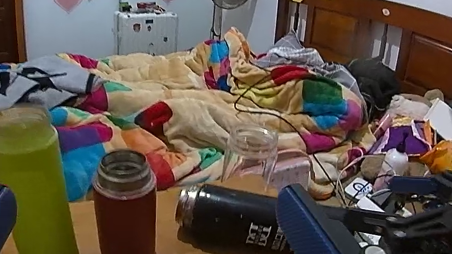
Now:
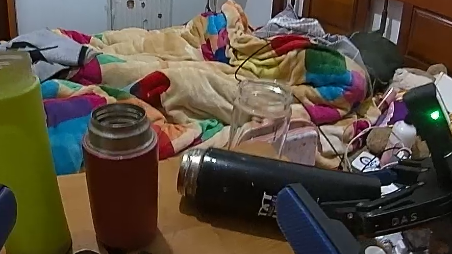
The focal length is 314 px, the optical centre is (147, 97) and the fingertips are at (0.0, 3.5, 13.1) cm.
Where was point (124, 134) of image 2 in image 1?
[127, 179]
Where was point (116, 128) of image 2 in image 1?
[120, 174]
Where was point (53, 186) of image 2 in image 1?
[66, 215]
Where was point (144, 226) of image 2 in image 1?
[144, 252]
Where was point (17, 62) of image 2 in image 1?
[38, 122]
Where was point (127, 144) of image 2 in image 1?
[130, 186]
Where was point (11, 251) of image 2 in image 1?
out of view
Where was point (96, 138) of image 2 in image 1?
[104, 181]
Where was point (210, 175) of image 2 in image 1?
[204, 208]
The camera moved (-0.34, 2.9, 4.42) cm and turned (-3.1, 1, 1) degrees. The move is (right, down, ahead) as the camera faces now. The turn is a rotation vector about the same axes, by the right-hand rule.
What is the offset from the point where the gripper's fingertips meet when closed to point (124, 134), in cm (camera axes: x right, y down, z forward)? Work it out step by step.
Same point in image 1: (127, 179)
Lens distortion: small
With the camera's turn undone = (127, 179) rotated by (3.1, -1, -1) degrees = (123, 162)
Disparity in y = 162 - 134 = 28 px
Pixels from centre = 162 - 97 = 65 px
Depth = (focal length · move down - pixels from centre · move ahead) / disparity = (314 · 2.9 - 65 · 4.42) / 28 = (910.6 - 287.3) / 28 = 623.3 / 28 = 22.3 cm
Right of the camera = (x - centre x) · depth / focal length = (124 - 147) · 22.3 / 314 = -1.6 cm
Down from the camera = (y - centre y) · depth / focal length = (134 - 97) · 22.3 / 314 = 2.6 cm
Offset = (right, down, depth) - fingertips = (-1.6, 2.6, 22.3) - (0.0, 3.5, 13.1) = (-1.6, -0.9, 9.2) cm
Between the fingers? no
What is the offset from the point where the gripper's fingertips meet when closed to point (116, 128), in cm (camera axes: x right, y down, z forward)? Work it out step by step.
Same point in image 1: (120, 174)
Lens distortion: small
With the camera's turn undone = (120, 174) rotated by (3.1, -1, -1) degrees = (116, 157)
Disparity in y = 157 - 128 = 29 px
Pixels from centre = 157 - 97 = 60 px
Depth = (focal length · move down - pixels from centre · move ahead) / disparity = (314 · 2.9 - 60 · 4.42) / 29 = (910.6 - 265.2) / 29 = 645.4 / 29 = 22.3 cm
Right of the camera = (x - centre x) · depth / focal length = (116 - 147) · 22.3 / 314 = -2.2 cm
Down from the camera = (y - centre y) · depth / focal length = (128 - 97) · 22.3 / 314 = 2.2 cm
Offset = (right, down, depth) - fingertips = (-2.2, 2.2, 22.3) - (0.0, 3.5, 13.1) = (-2.2, -1.3, 9.2) cm
Between the fingers? no
